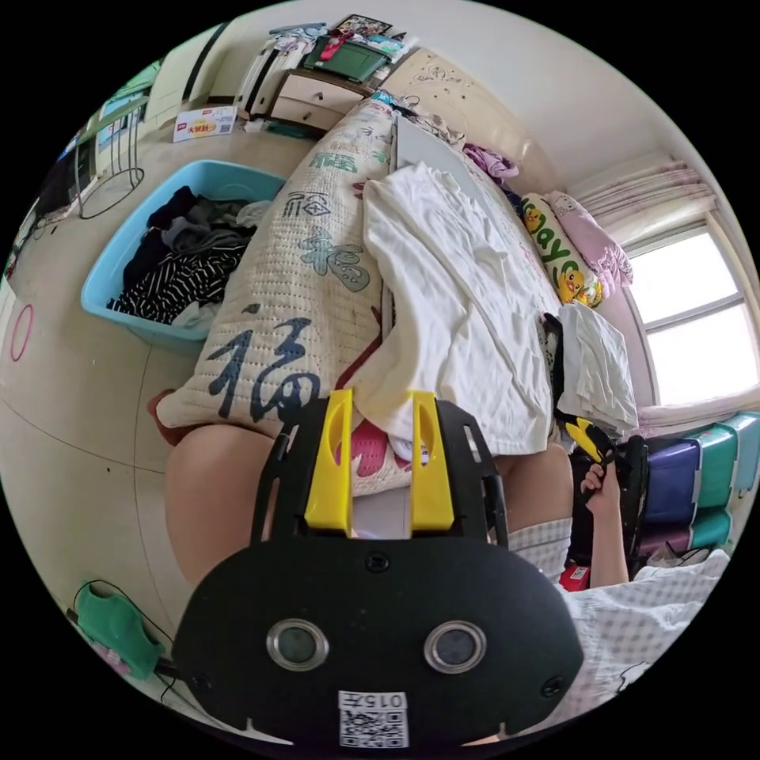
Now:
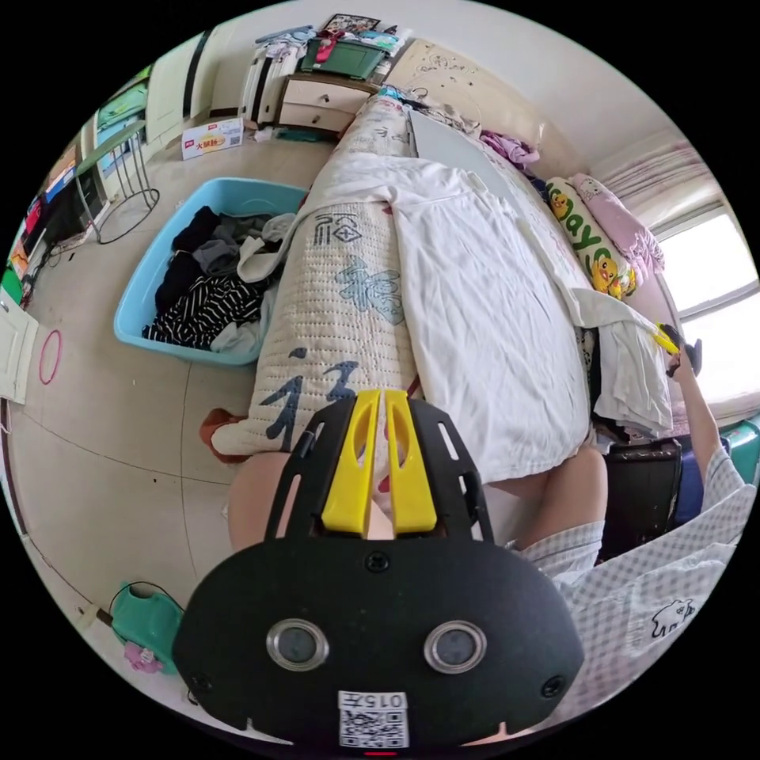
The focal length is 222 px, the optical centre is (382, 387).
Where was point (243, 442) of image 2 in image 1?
[185, 403]
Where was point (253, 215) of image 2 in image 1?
[231, 200]
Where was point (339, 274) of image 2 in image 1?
[303, 241]
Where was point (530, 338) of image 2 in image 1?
[492, 327]
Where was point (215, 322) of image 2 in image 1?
[179, 300]
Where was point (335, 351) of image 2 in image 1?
[288, 307]
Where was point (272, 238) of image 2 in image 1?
[246, 224]
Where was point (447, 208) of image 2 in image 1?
[418, 201]
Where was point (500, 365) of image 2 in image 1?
[461, 344]
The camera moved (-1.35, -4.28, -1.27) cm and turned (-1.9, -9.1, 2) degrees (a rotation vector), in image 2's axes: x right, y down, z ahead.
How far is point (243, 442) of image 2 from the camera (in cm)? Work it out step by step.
In image 1: (185, 403)
Lens distortion: too large to triangulate
Estimated depth ≈ 19.9 cm
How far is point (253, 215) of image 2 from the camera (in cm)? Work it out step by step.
In image 1: (231, 200)
Lens distortion: too large to triangulate
Estimated depth ≈ 51.8 cm
